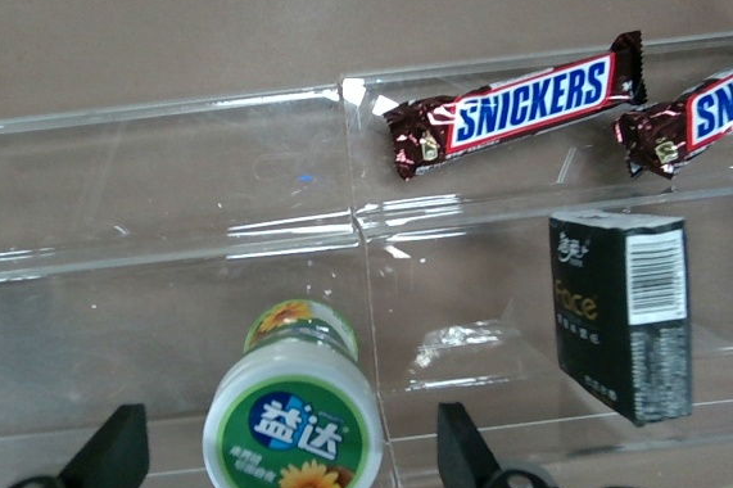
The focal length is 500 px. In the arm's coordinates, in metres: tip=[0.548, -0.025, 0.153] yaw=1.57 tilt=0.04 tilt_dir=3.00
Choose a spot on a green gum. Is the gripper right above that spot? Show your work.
Green gum: pixel (293, 438)
Spot straight below the gripper: (296, 408)
Error right in the image ≈ 0.000 m
Error up in the image ≈ -0.005 m
Image right, in the arm's axes = (cos(yaw), sin(yaw)) = (cos(1.57), sin(1.57)) = (0.001, 1.000)
Image up, in the arm's axes = (-sin(yaw), cos(yaw)) = (-1.000, 0.001)
Move = error right × image right + error up × image up = 0.000 × (0.001, 1.000) + (-0.005) × (-1.000, 0.001) = (0.005, 0.000) m
New position = tip + move = (0.548, -0.025) + (0.005, 0.000) = (0.553, -0.025) m
Distance to move = √(0.005² + 0.000²) = 0.005 m
Lined up (within 0.02 m)? 0.005 < 0.02, so yes
